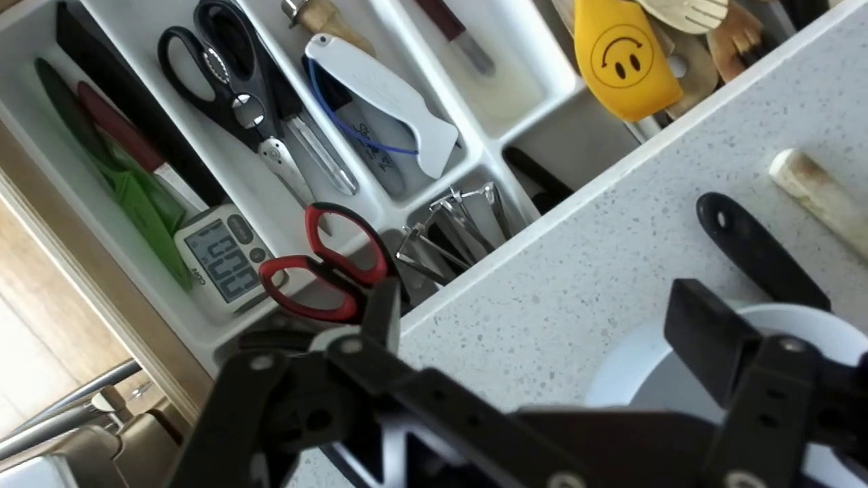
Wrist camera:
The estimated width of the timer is 2in.
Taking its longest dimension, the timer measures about 3in.
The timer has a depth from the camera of 16in.
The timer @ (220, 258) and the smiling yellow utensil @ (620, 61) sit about 14in from each other.
